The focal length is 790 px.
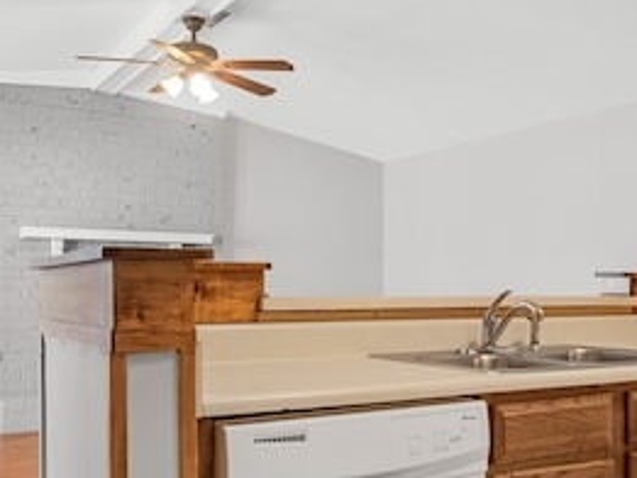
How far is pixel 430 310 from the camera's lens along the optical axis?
236 centimetres

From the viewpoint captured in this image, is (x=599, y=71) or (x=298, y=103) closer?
(x=599, y=71)

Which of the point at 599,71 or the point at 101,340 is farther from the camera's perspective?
the point at 599,71

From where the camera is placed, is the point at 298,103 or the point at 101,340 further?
the point at 298,103

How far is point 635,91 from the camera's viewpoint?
5.55m

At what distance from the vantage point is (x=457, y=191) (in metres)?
7.64

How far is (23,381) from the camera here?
6195mm

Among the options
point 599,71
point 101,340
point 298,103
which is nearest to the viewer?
point 101,340

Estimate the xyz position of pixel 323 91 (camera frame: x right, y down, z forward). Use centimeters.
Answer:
(5, -128, 692)

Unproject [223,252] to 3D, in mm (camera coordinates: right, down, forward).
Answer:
(-936, 139, 7905)

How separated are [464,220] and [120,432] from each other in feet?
21.0

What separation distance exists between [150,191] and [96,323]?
5.84 meters

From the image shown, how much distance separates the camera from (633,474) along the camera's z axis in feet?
6.49

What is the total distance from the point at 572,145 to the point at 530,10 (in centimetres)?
194

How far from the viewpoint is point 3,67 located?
6.08m

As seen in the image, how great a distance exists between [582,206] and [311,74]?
2.43 meters

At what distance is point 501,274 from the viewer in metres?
7.00

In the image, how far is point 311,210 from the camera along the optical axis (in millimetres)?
8403

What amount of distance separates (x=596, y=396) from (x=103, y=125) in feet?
19.0

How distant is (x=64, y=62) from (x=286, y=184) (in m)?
2.78

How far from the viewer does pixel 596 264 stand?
600cm

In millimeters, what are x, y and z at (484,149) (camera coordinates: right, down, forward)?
(1545, -822, 7294)

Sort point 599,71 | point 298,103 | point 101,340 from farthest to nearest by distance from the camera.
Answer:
point 298,103, point 599,71, point 101,340
